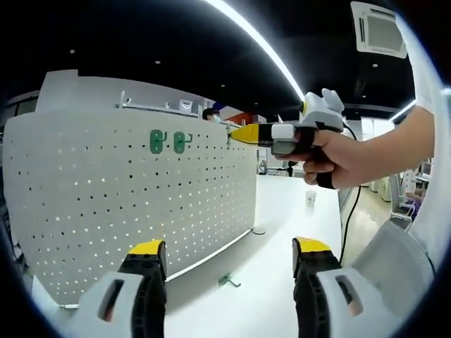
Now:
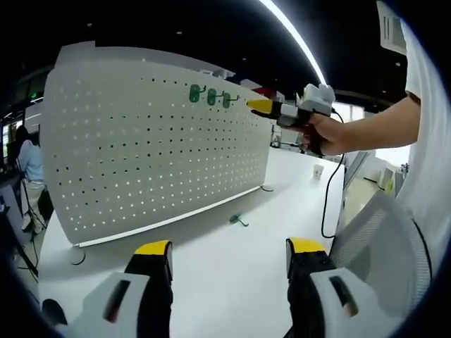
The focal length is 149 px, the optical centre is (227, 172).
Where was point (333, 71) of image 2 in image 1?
[311, 85]
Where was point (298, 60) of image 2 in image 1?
[276, 80]
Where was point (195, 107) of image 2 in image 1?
[159, 160]
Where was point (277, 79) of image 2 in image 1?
[256, 102]
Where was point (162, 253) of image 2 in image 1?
on the gripper
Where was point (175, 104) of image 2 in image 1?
[133, 160]
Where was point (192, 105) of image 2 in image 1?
[154, 159]
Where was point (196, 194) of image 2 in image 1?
[177, 257]
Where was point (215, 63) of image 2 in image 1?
[195, 92]
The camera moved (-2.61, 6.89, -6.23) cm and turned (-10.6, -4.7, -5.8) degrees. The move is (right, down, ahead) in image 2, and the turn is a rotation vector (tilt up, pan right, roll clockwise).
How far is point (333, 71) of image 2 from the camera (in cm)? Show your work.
Same point in image 1: (311, 85)
Lens distortion: too large to triangulate
Depth by eye ≈ 237.7 cm
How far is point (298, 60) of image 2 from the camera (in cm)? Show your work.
Same point in image 1: (276, 80)
Lens distortion: too large to triangulate
Depth by eye ≈ 242.1 cm
